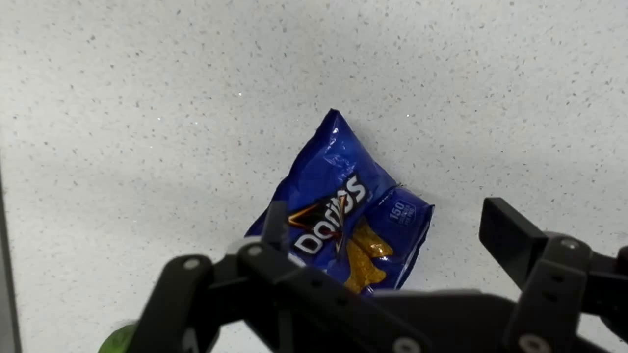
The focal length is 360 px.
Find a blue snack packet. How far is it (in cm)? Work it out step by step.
Position in the image: (358, 219)
Edge pixels: (291, 168), (416, 257)
Size in the image = √((416 - 291)² + (257 - 168)²) = 153 px
True size ≈ 11.4 cm
Depth = focal length × true size / size in the image = 360 × 11.4 / 153 = 26.8 cm
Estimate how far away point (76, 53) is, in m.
0.26
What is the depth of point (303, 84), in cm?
26.7
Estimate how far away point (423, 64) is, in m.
0.26
